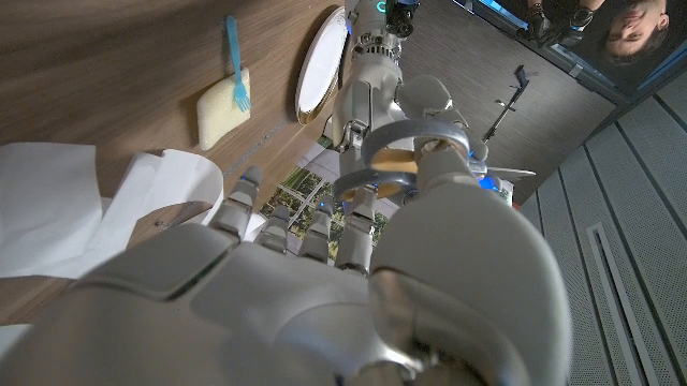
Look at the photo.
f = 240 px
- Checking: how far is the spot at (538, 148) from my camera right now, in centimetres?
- ~189.5 cm
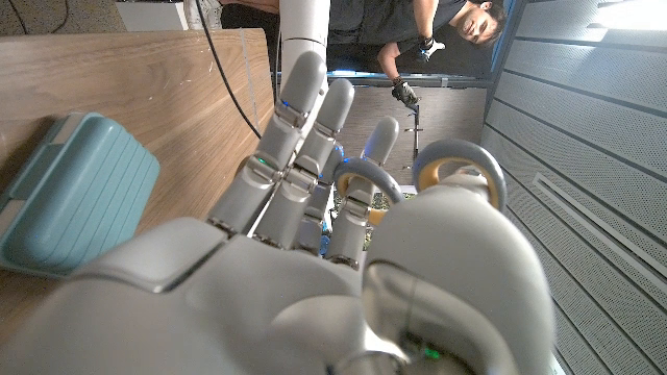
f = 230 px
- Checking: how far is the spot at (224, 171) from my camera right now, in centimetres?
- ~48.8 cm
